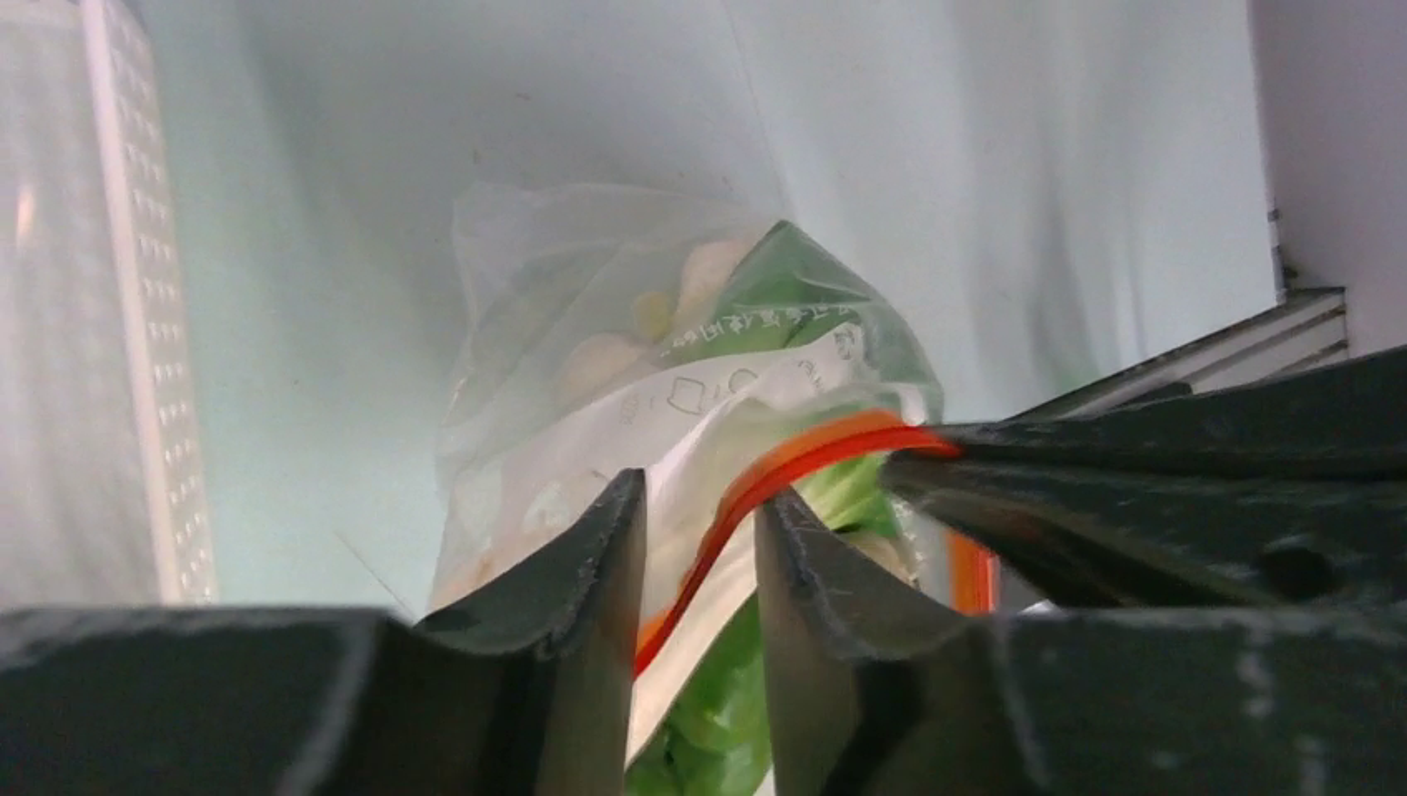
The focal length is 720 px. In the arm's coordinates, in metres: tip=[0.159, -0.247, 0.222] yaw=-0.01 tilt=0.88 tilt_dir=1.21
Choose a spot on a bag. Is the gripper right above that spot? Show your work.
Bag: at (608, 310)
Going straight down, the gripper lands at: (701, 489)
Error right in the picture ~ 0.037 m (measured in the arm's xy plane; from this camera angle, the point appears left of the landing spot)
Error up in the picture ~ 0.050 m
Picture right, in the arm's axes = (cos(yaw), sin(yaw)) = (cos(-0.01), sin(-0.01)) = (1.000, -0.010)
Picture up, in the arm's axes = (-sin(yaw), cos(yaw)) = (0.010, 1.000)
Move = error right * picture right + error up * picture up = 0.037 * (1.000, -0.010) + 0.050 * (0.010, 1.000) = (0.037, 0.050) m
New position = tip + move = (0.159, -0.247) + (0.037, 0.050) = (0.196, -0.197) m
Length of the move = sqrt(0.037**2 + 0.050**2) = 0.062 m
Lined up (within 0.02 m)? 0.062 >= 0.02, so no
